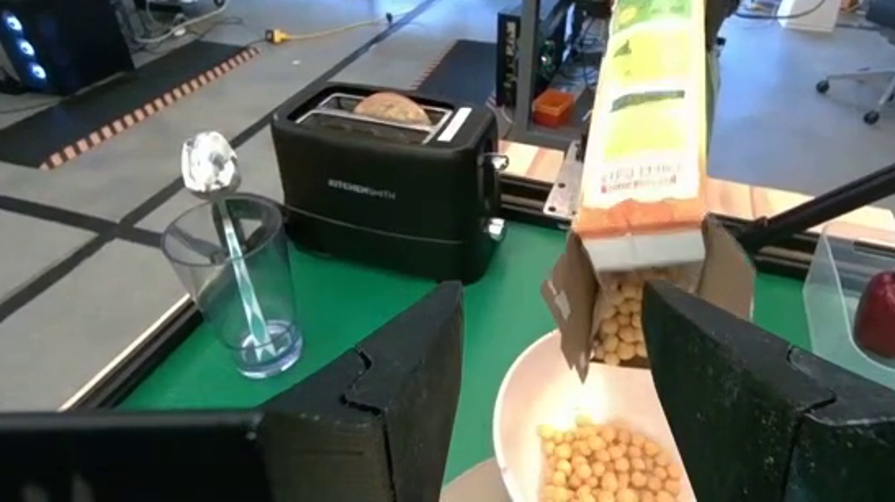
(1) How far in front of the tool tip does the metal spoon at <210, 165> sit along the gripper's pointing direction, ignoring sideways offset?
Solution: It's 32.3cm.
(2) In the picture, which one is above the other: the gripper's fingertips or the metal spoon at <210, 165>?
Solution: In the picture, the metal spoon at <210, 165> is above the gripper's fingertips.
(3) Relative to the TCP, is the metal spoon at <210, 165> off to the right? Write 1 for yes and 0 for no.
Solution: 0
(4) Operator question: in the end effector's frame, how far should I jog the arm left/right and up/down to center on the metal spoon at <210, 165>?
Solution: Move the gripper 25.5cm to the left and 5.6cm down.
